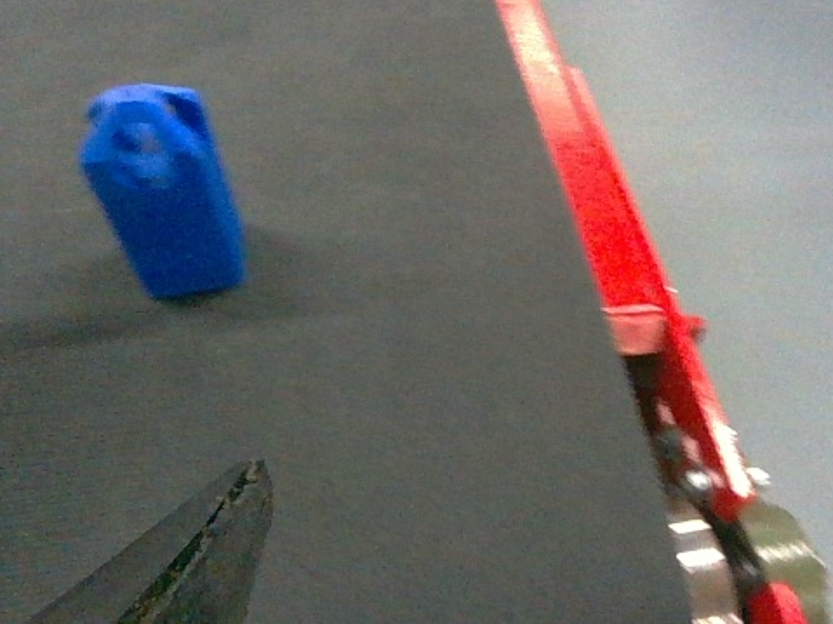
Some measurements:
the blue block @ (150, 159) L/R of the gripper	left
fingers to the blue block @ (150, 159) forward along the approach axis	0.199m
